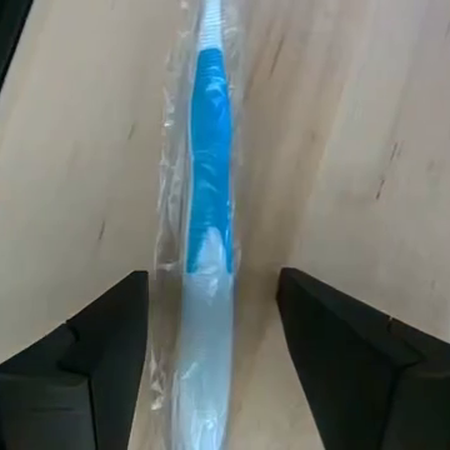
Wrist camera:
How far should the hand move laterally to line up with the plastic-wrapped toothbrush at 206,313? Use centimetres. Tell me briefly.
Roughly 0.5 cm to the left.
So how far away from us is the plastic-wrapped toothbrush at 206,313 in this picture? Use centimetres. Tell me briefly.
I'd say 9.7 cm.
